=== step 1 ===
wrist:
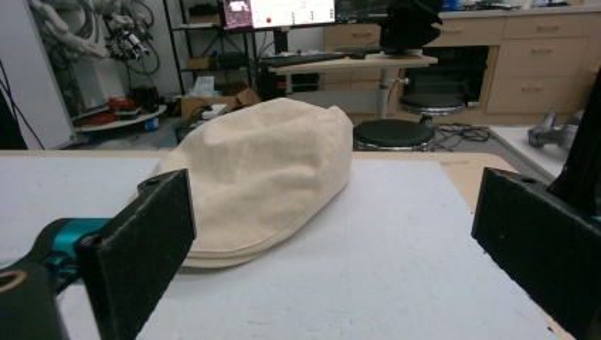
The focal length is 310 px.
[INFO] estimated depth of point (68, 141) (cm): 231
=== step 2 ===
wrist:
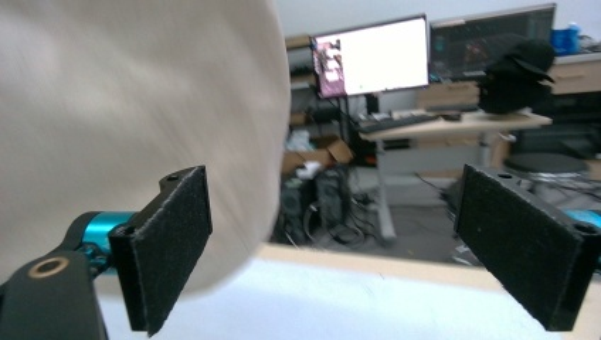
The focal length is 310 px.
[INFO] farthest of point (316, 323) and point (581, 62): point (581, 62)
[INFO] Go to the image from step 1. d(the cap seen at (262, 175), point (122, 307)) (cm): 21
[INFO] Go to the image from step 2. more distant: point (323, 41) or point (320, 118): point (320, 118)
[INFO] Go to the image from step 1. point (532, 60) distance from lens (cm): 230
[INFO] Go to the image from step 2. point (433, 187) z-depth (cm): 243
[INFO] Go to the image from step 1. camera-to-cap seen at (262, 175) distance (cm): 27
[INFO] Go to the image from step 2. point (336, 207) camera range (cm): 189
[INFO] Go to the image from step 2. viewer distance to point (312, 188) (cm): 186
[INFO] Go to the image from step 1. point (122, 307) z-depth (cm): 6
